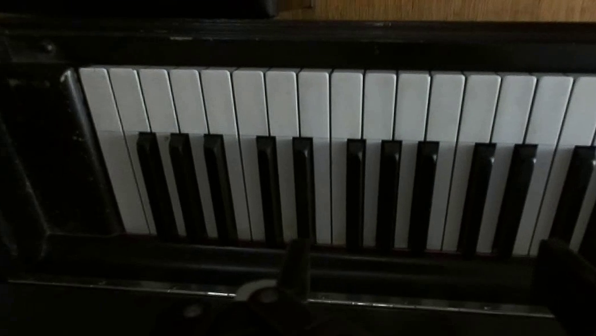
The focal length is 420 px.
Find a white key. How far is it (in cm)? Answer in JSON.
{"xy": [94, 76], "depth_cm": 31.2}
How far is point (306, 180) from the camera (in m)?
0.328
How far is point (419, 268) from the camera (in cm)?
34.2
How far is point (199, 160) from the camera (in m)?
0.337
